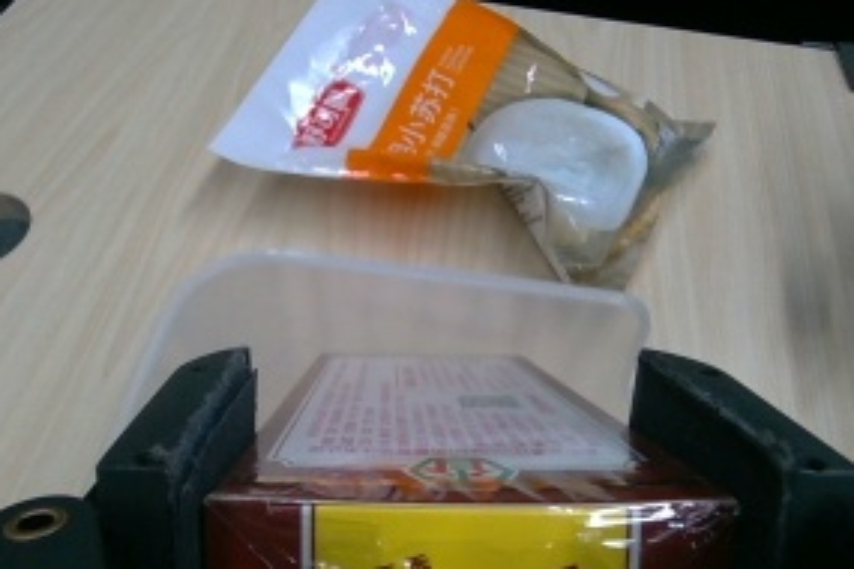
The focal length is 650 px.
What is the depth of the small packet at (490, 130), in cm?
31.1
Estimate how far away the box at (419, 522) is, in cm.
7.0
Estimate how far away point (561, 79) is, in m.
0.32
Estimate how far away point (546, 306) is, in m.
0.17
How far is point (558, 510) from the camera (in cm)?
6.8
